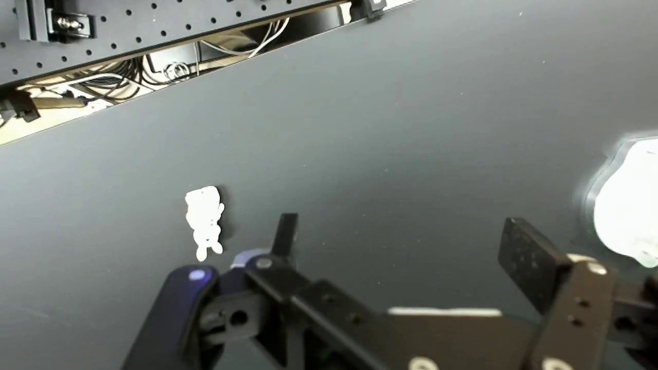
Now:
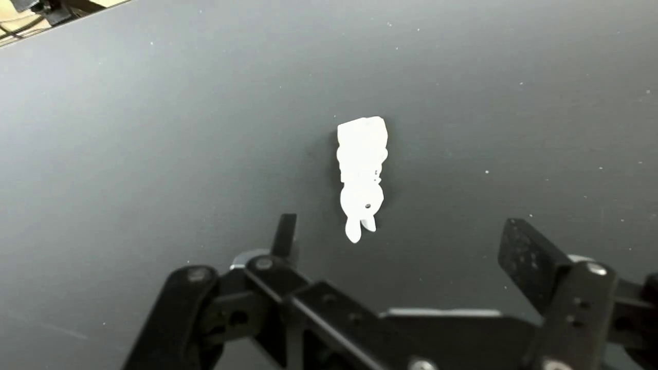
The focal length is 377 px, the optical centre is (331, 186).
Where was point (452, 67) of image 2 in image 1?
[258, 154]
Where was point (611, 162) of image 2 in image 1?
[372, 209]
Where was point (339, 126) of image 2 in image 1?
[190, 191]
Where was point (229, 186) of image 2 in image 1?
[126, 226]
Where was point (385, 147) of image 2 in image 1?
[222, 202]
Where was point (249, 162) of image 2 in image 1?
[137, 211]
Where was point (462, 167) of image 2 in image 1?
[273, 213]
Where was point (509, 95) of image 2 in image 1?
[297, 170]
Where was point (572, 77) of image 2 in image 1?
[336, 159]
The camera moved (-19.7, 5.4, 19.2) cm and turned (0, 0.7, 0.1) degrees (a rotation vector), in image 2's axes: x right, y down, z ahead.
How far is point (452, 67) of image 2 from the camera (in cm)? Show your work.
Match in image 1: (258, 154)
Lens distortion: small
Corrected for the turn = (258, 154) rotated by (0, -0.7, -0.1) degrees = (253, 154)
Shift in x = 253 - 452 = -199 px
Pixels from centre = 253 - 331 = -78 px
Depth = (focal length * move right - pixels from centre * move ahead) / shift = (377 * (-19.7) - (-78) * 19.2) / (-199) = (-7426.9 - (-1497.6)) / (-199) = -5929.3 / (-199) = 29.8 cm
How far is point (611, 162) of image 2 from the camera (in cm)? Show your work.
Match in image 1: (372, 209)
Lens distortion: small
Corrected for the turn = (372, 209) rotated by (0, -0.7, -0.1) degrees = (367, 209)
Shift in x = 367 - 611 = -244 px
Pixels from centre = 367 - 331 = 36 px
Depth = (focal length * move right - pixels from centre * move ahead) / shift = (377 * (-19.7) - 36 * 19.2) / (-244) = (-7426.9 - 691.2) / (-244) = -8118.1 / (-244) = 33.3 cm
